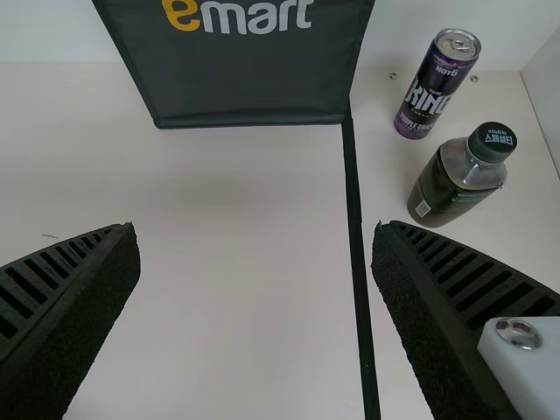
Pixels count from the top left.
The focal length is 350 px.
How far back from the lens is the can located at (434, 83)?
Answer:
16.8 in.
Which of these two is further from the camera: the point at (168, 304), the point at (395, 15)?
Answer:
The point at (395, 15).
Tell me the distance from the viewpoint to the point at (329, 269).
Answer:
17.3 in.
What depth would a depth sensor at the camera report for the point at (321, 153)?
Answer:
20.3 in.
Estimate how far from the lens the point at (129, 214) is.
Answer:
18.4 in.
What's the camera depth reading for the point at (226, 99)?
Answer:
18.8 in.
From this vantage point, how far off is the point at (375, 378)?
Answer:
15.2 in.
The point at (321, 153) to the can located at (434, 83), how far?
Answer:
6.9 in.
